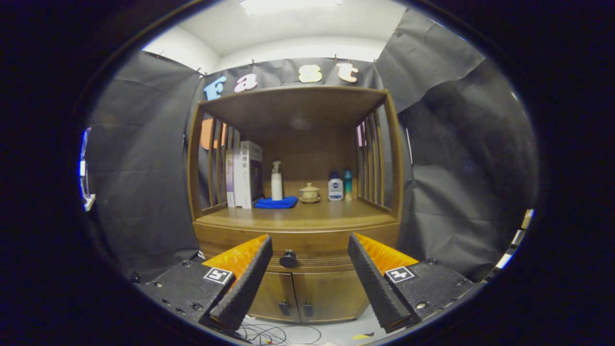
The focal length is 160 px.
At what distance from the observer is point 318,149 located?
2.207ft

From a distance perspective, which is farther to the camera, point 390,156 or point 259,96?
point 390,156

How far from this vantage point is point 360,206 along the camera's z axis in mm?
499

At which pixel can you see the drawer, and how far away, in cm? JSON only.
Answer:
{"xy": [307, 250], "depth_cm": 31.5}

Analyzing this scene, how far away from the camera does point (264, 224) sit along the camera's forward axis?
1.140 ft

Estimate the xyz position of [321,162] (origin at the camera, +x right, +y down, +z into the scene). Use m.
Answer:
(0.042, -0.065, 0.673)

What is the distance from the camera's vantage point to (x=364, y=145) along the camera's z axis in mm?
547

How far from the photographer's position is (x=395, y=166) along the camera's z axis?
0.338 meters

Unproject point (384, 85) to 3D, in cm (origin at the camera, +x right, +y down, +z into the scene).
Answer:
(57.3, -81.5, 92.3)

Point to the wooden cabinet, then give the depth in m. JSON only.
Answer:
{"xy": [295, 226], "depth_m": 0.343}

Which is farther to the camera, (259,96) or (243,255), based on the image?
(259,96)

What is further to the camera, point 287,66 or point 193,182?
point 287,66

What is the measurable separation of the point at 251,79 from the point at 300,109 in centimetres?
107.2

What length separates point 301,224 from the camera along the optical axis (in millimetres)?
356

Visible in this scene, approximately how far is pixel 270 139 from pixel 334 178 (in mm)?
348

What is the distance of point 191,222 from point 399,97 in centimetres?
194.9

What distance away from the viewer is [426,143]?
2.389ft

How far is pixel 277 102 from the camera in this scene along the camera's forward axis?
15.70 inches

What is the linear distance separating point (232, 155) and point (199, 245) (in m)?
0.376
